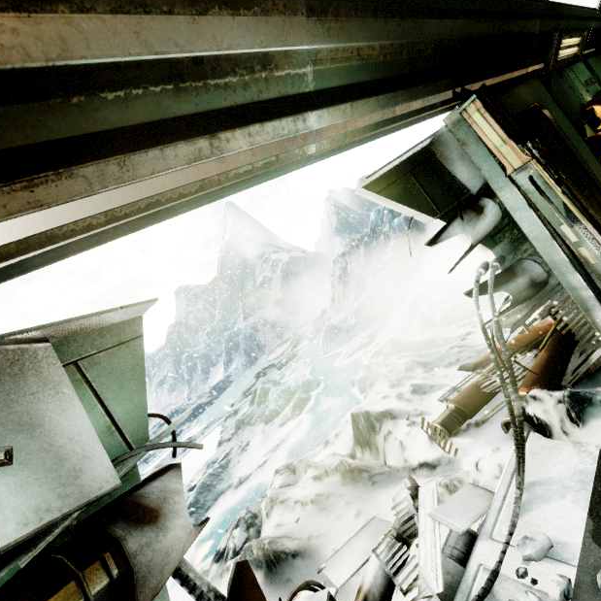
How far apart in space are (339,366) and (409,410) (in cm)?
919

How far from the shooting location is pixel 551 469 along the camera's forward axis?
2365 mm

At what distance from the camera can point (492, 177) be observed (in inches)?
102

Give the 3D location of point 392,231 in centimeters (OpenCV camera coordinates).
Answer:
(520, -385, 1750)

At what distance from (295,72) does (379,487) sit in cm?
453

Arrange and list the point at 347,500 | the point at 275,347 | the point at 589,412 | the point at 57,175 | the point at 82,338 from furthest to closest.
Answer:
the point at 275,347 → the point at 347,500 → the point at 589,412 → the point at 82,338 → the point at 57,175

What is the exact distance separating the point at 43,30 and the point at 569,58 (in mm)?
6339

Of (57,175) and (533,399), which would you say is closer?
(57,175)

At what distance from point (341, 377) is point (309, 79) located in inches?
489

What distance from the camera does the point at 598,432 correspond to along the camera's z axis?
234cm

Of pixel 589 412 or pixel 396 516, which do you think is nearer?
pixel 589 412

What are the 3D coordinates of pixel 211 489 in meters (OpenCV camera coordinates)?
(-2.77, 5.90, 9.60)

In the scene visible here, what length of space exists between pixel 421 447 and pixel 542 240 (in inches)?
110

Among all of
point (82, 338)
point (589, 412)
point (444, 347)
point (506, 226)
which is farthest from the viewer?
point (444, 347)

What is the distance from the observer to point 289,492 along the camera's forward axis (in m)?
5.04

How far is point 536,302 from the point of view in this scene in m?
2.85

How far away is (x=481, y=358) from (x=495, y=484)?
83.7 inches

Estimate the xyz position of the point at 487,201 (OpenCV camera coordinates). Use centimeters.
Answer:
(174, -91, 289)

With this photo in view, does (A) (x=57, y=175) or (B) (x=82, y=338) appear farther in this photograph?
(B) (x=82, y=338)

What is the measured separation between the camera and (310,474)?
563 cm

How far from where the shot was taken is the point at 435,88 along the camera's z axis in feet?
6.91

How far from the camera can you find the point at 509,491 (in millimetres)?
2424

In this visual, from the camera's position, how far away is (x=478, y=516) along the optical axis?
239cm
